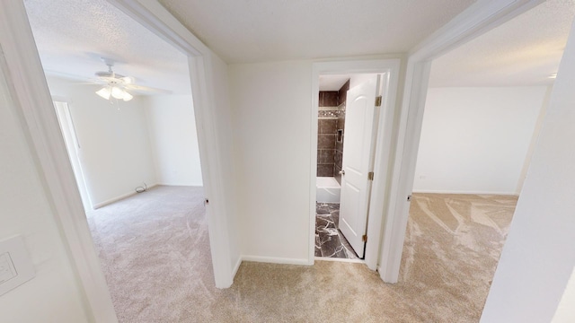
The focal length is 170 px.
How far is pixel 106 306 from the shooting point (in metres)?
0.66

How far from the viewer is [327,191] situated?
138 inches

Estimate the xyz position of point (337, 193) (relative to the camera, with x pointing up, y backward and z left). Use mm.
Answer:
(-644, -3488, -1007)

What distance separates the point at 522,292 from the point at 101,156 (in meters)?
5.21

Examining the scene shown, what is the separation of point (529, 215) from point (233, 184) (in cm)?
178

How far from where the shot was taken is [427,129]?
3654mm

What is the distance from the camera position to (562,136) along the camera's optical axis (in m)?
0.50

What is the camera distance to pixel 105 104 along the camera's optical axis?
11.0 feet

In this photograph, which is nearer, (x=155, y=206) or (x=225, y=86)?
(x=225, y=86)

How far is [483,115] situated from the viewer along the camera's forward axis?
3.47 meters

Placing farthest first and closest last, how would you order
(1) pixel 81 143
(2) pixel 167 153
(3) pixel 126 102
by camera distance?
(2) pixel 167 153 → (3) pixel 126 102 → (1) pixel 81 143

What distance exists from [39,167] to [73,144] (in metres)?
3.95

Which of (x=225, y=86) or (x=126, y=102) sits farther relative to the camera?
(x=126, y=102)

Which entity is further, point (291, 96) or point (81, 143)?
point (81, 143)

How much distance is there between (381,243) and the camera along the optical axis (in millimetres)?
1734

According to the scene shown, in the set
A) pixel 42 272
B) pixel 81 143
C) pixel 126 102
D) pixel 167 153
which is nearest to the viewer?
pixel 42 272

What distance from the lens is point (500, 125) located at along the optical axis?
3.48m

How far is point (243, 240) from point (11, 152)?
1783 millimetres

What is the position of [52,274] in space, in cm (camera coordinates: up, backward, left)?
(-34, -52, 71)

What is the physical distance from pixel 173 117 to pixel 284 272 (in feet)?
13.9

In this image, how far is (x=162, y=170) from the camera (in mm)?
4523

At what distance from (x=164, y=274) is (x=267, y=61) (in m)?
2.35

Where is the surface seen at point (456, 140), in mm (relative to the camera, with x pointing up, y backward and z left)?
(445, -3637, -3567)
